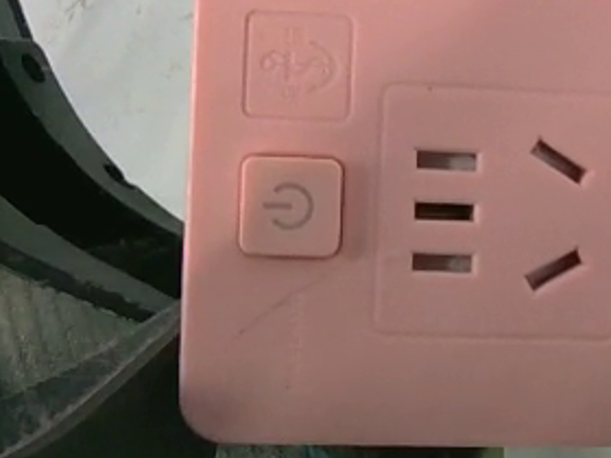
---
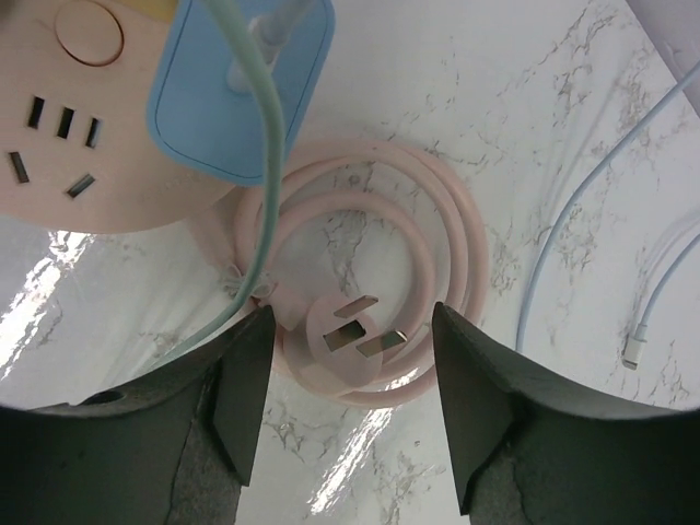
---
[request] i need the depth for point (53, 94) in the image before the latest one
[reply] 0.214 m
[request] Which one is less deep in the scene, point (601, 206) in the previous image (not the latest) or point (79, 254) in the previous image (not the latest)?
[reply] Point (601, 206) in the previous image (not the latest)
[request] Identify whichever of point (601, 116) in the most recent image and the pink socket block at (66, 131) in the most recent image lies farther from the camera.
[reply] Point (601, 116) in the most recent image
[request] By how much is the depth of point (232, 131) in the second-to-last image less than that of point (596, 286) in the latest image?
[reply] 0.122 m
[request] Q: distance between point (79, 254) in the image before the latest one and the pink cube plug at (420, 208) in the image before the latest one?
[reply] 0.083 m
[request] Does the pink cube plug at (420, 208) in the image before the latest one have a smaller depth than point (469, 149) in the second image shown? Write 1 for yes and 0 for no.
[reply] 1
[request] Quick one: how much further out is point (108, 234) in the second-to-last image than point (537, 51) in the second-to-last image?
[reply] 0.097 m
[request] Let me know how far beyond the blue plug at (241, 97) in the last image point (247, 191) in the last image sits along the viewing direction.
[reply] 0.067 m
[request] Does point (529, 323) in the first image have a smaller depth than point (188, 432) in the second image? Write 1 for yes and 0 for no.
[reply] 0
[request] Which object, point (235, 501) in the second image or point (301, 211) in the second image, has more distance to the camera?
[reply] Point (301, 211) in the second image
